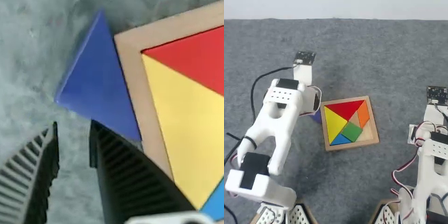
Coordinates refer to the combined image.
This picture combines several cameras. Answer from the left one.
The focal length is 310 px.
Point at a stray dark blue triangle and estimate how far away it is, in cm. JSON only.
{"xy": [96, 76], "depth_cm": 14.0}
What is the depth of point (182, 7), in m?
0.145
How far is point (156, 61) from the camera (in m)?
0.140
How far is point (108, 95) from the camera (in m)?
0.143
